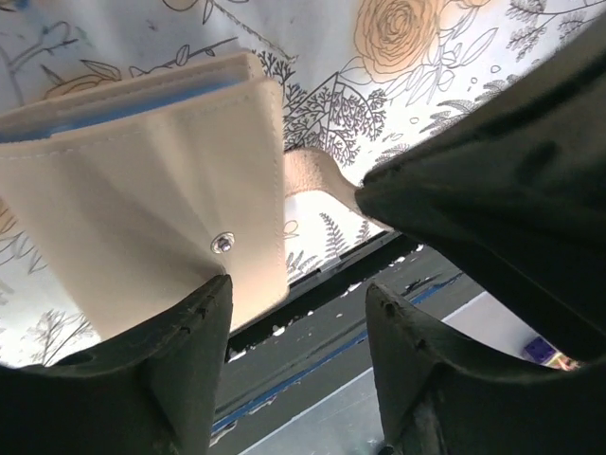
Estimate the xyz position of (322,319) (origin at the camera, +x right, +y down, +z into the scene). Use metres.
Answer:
(0.012, 0.056, 0.245)

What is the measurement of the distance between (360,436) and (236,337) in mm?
311

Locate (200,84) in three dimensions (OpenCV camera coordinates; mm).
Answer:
(-28, -38, 110)

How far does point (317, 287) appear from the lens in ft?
0.74

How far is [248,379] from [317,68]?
0.18 metres

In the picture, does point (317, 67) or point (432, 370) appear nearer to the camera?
point (432, 370)

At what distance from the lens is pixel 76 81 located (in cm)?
10.4

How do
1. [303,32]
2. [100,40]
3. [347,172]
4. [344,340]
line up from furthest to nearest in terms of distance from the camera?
[344,340], [347,172], [303,32], [100,40]

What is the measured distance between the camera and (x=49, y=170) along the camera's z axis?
94 millimetres

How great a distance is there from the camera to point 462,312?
36.4 cm

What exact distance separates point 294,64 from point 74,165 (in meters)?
0.07

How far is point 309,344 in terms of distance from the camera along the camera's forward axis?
0.837 feet

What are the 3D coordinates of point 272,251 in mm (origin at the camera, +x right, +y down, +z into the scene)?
(-11, 9, 152)

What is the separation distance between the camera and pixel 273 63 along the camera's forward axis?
12.9cm

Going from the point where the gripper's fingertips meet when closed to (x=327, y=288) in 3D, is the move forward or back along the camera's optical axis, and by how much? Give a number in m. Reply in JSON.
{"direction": "forward", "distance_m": 0.082}

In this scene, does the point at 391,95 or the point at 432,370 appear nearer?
the point at 432,370

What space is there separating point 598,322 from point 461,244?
0.125ft

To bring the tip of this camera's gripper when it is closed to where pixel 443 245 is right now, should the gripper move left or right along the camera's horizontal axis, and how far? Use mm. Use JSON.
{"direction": "right", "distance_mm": 43}

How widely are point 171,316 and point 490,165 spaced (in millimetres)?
80

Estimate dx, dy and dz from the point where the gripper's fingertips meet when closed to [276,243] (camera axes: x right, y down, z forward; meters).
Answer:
(-0.007, -0.015, 0.001)

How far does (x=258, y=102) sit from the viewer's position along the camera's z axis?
109 mm

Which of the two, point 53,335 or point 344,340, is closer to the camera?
point 53,335

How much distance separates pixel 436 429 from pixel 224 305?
0.260 feet

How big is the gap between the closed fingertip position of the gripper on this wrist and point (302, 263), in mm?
53

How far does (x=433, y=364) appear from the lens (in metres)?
0.07

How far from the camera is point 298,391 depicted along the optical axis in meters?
0.29

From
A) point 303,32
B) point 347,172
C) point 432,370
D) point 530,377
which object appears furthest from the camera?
point 347,172
